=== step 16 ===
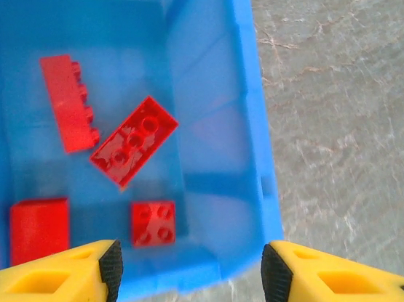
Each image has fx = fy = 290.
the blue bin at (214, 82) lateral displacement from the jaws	right 13 millimeters
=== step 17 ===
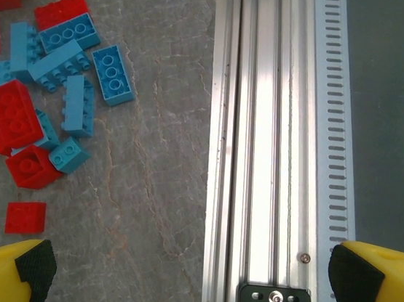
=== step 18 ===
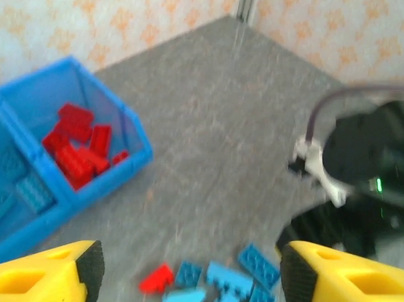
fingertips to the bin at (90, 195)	375 millimeters
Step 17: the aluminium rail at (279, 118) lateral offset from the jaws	right 101 millimeters
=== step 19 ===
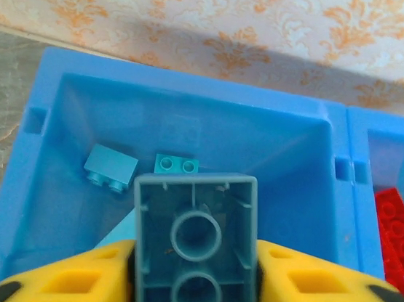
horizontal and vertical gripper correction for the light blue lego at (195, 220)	right 1 millimeter, then up 17 millimeters
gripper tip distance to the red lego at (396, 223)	221 millimeters
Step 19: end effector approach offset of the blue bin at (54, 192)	42 millimeters
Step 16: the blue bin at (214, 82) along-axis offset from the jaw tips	105 millimeters
